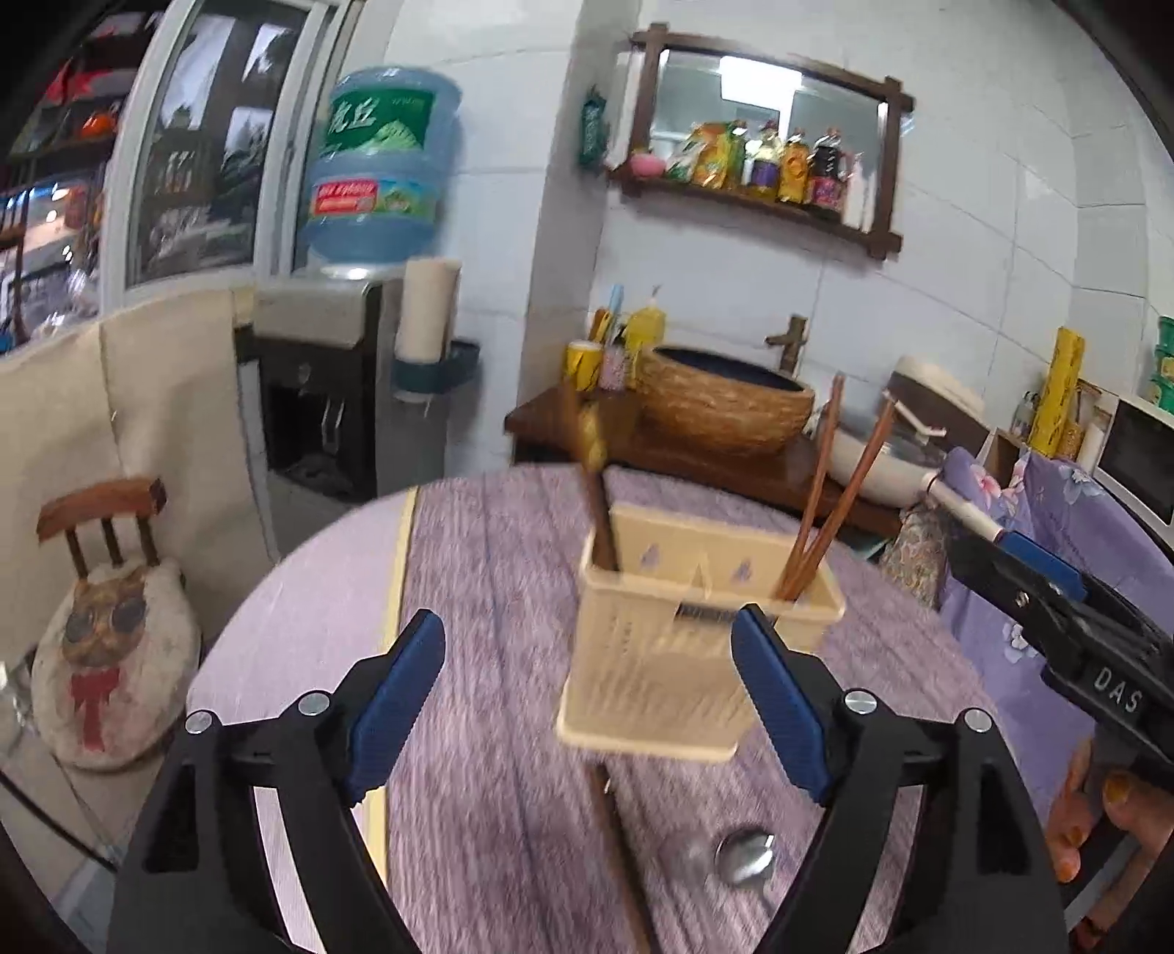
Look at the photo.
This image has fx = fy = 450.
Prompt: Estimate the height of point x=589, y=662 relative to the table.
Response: It's 3.6 in up.

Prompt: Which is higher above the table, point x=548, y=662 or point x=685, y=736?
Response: It's point x=685, y=736.

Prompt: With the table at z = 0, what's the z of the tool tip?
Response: The tips are 7.5 in up.

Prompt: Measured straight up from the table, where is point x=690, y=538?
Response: Its height is 5.6 in.

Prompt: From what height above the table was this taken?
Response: It's 11.1 in up.

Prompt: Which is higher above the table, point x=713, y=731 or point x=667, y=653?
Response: It's point x=667, y=653.

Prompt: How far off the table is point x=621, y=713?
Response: It's 1.7 in up.

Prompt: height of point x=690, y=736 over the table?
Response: Its height is 1.0 in.

